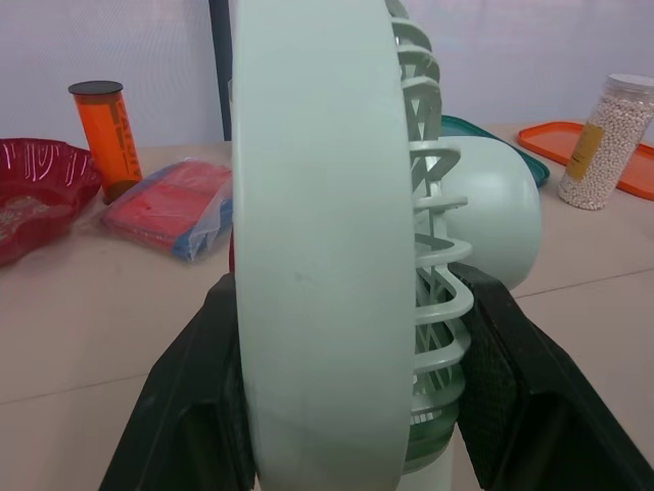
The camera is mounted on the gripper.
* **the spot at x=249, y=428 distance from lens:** 6.1 cm
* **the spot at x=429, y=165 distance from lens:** 7.5 cm
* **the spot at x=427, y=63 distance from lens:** 7.9 cm
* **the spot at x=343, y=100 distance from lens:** 6.1 cm
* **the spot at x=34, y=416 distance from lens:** 23.8 cm
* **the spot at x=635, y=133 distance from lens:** 41.9 cm
